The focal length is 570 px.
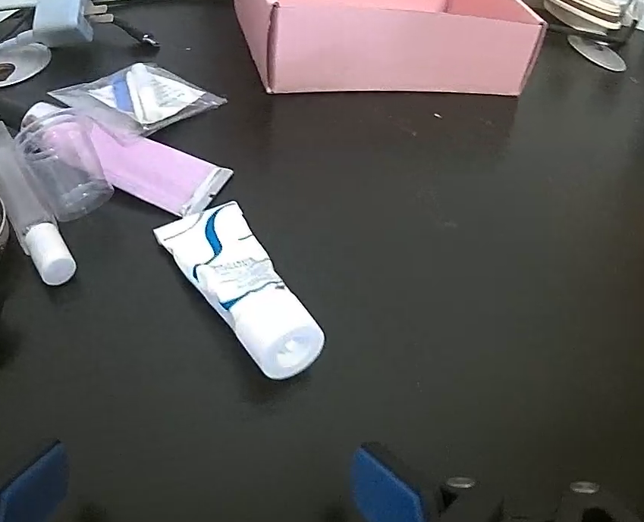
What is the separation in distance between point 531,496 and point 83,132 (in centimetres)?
24.4

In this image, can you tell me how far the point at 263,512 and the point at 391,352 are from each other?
78 mm

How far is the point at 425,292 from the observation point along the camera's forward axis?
0.766ft

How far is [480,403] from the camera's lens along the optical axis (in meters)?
0.203

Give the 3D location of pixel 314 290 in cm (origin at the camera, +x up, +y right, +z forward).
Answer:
(-1.2, -0.3, 22.6)

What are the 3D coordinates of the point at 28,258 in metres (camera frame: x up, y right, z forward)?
(0.003, -0.122, 0.215)

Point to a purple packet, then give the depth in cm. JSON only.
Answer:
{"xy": [161, 168], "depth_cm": 25.4}

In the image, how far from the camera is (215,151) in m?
0.275

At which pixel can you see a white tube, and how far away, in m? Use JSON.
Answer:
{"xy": [241, 289], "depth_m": 0.199}

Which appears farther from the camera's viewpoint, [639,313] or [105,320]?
[639,313]

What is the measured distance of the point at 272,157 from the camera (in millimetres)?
278

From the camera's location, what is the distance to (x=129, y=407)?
0.593 feet

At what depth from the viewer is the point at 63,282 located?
0.207 metres

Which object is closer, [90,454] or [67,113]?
[90,454]

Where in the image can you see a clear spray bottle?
(29, 206)

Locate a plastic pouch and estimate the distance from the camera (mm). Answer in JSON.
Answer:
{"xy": [139, 96], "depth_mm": 281}

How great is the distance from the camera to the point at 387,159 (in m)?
0.289

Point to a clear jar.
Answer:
(63, 164)

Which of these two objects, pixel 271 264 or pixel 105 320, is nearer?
pixel 105 320

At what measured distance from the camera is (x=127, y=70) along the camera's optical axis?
30.1 cm

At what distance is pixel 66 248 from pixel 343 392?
4.73 inches

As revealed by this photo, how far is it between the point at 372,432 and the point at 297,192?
11.9cm
